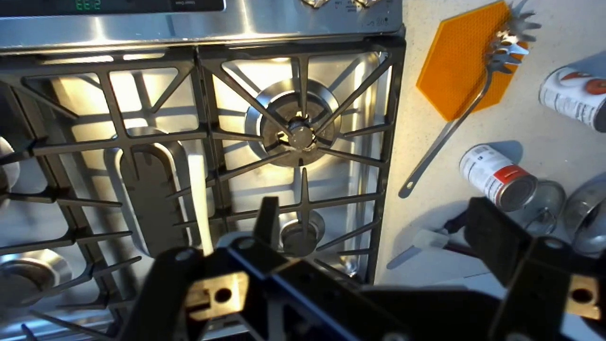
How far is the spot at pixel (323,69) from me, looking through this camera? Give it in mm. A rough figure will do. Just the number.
509
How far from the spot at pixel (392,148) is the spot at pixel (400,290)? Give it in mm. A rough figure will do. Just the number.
524
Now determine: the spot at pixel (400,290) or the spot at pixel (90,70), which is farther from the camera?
spot at pixel (90,70)
